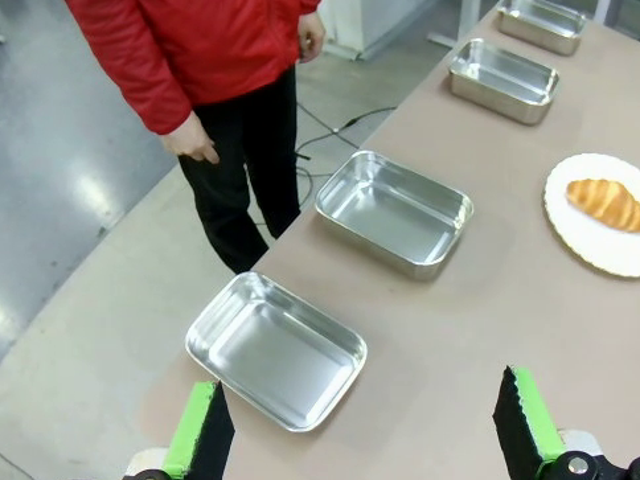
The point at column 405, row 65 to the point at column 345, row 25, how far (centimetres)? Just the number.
35.9

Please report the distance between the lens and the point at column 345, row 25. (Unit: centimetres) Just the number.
224.2

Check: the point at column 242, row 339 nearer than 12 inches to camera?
no

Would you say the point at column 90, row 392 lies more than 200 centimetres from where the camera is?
no

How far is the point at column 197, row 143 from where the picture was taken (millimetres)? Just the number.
836

